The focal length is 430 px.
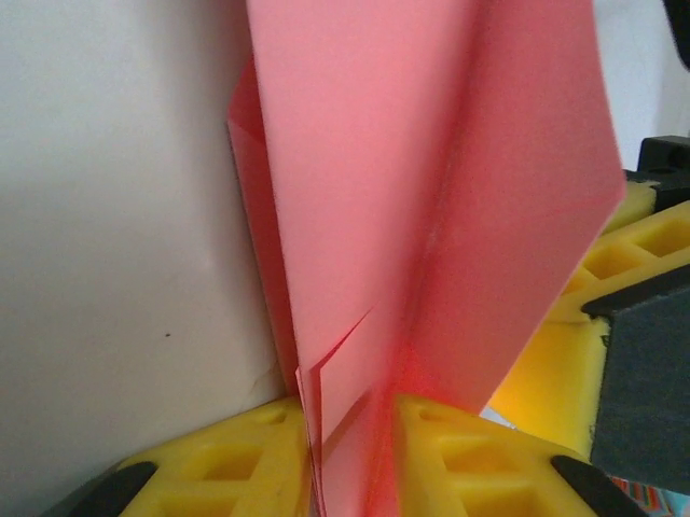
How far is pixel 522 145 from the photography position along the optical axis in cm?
6.8

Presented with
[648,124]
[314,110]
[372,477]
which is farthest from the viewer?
[648,124]

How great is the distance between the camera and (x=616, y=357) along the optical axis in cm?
7.3

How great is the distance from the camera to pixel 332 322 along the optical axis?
0.258 ft

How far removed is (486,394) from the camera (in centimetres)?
8.6

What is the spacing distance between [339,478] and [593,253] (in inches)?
2.95

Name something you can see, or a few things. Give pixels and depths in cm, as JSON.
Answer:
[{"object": "paper", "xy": [431, 215], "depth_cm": 8.6}]

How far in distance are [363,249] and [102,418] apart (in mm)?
49

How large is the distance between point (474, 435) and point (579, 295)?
0.03 metres

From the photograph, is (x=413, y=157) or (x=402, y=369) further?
(x=402, y=369)

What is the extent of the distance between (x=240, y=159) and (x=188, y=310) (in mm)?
26

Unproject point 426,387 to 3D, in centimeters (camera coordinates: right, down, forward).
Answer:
(1.8, 3.0, 9.7)

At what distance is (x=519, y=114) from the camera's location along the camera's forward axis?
0.223 ft

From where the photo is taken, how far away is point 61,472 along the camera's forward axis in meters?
0.06

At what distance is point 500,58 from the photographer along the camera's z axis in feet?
0.23

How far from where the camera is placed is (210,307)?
71 mm

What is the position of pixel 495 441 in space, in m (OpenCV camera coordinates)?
(0.025, 0.031, 0.070)

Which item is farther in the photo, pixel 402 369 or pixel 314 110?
pixel 402 369
